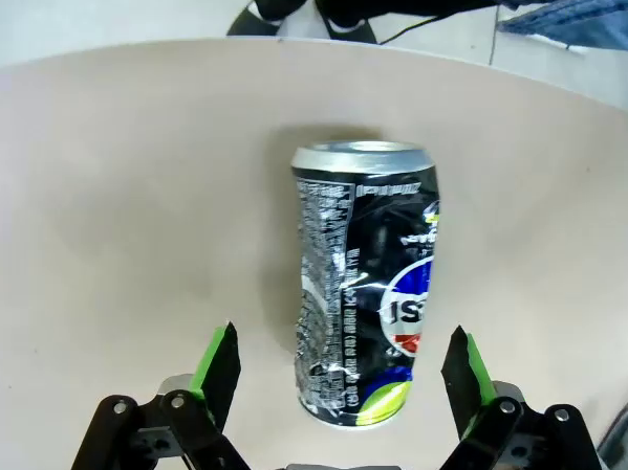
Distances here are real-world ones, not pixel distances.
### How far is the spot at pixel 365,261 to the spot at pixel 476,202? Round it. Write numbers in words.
Three inches.

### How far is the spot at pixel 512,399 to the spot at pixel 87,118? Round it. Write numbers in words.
Seven inches.

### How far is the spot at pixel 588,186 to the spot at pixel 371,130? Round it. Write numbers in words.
Six inches.

